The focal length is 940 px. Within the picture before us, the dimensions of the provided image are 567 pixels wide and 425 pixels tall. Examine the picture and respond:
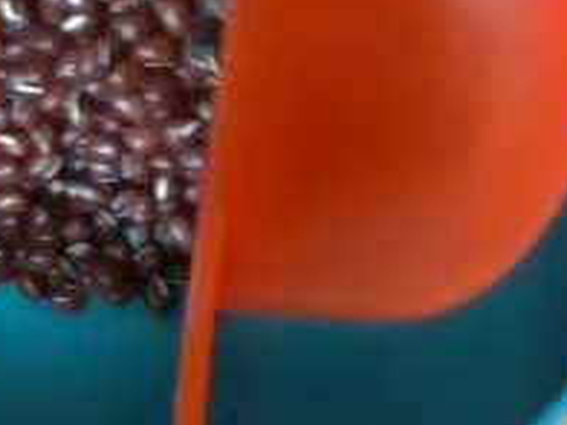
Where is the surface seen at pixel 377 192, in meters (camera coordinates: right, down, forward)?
(0.014, -0.003, 0.145)

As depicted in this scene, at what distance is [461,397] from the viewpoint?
0.446 feet

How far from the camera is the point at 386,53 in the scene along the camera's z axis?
0.462 feet

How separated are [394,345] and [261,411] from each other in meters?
0.02

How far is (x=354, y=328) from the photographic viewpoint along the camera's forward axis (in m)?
0.15

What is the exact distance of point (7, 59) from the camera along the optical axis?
0.16 metres

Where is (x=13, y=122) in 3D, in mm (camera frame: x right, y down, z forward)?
(-49, -16, 165)

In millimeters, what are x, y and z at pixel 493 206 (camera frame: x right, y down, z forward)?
(31, -1, 145)

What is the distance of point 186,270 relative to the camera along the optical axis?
0.581 feet

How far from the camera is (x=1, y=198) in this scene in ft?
0.56

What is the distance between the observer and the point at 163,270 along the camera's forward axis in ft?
0.58

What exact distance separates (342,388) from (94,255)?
5.6 cm

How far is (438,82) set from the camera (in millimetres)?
142

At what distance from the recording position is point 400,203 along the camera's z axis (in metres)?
0.15

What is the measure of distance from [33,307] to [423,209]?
0.260ft

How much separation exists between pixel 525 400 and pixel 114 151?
0.08 m
